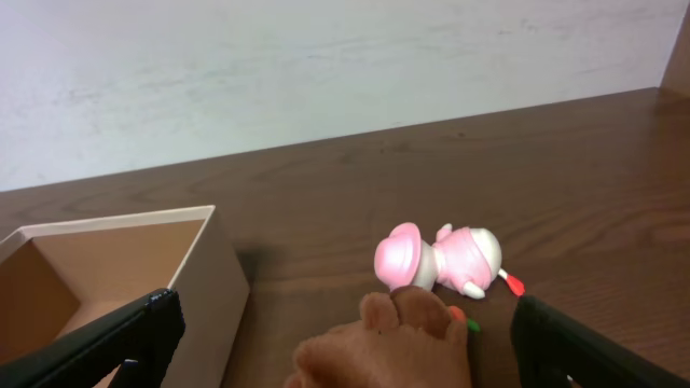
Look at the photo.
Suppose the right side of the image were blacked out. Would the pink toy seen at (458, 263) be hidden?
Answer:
yes
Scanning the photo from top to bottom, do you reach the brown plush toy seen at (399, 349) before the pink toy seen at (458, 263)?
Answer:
no
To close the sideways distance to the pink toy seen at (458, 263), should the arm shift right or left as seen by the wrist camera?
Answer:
right
